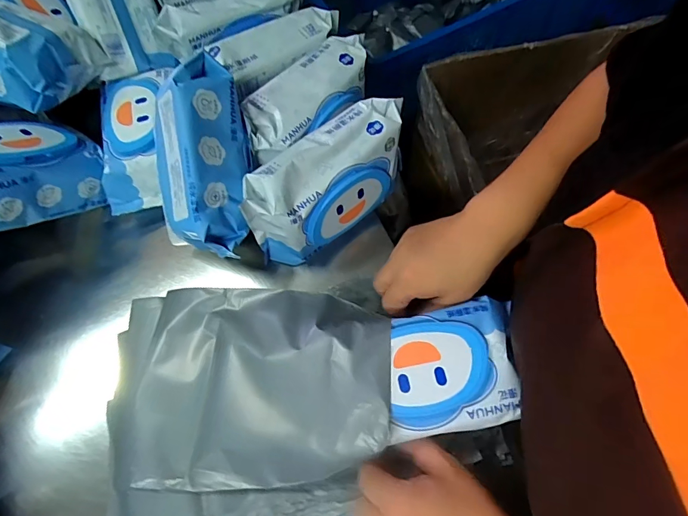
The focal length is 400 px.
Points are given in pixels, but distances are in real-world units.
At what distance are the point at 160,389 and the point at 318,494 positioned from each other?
175 millimetres

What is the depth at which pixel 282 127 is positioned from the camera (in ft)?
1.380

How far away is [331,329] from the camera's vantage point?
0.345 meters

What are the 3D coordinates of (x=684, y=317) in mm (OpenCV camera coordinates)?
(156, 27, 185)

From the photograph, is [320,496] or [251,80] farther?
[251,80]

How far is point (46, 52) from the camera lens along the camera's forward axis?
429 millimetres

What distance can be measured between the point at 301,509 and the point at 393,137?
0.360m

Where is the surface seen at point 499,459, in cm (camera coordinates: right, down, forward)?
(14.1, 18.3, 36.4)

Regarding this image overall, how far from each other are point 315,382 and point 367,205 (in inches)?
8.05

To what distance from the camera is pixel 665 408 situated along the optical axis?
189 mm

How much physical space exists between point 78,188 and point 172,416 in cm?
28.6

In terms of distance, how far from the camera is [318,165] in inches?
15.51

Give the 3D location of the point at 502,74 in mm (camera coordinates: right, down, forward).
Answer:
(321, -372, 817)

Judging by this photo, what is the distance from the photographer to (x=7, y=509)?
39.5 centimetres

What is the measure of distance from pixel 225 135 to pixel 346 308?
20.5 centimetres

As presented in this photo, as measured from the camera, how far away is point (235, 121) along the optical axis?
15.81 inches

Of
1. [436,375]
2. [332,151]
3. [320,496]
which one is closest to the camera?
[436,375]

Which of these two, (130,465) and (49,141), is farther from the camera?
(49,141)

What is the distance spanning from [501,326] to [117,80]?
1.694 feet

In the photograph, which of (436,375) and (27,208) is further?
(27,208)

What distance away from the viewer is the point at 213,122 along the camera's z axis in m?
0.385

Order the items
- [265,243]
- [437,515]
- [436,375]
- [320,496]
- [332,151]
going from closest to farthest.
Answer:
[437,515], [436,375], [320,496], [332,151], [265,243]

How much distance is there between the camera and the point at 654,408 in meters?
0.194
